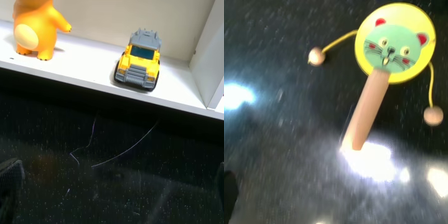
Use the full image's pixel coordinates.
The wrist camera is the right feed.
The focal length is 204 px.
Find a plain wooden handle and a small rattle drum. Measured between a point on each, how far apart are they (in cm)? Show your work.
Plain wooden handle: pixel (363, 118), depth ≈ 13.8 cm
Small rattle drum: pixel (389, 56), depth ≈ 13.1 cm
Offset across the image ≈ 4.3 cm
Depth offset = 13.8 − 13.1 = 0.7 cm
Distance = √(offset across the image² + depth offset²) = √(4.3² + 0.7²) = 4.4 cm
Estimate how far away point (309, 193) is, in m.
0.182
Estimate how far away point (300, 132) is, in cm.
17.6
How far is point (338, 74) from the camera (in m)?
0.157
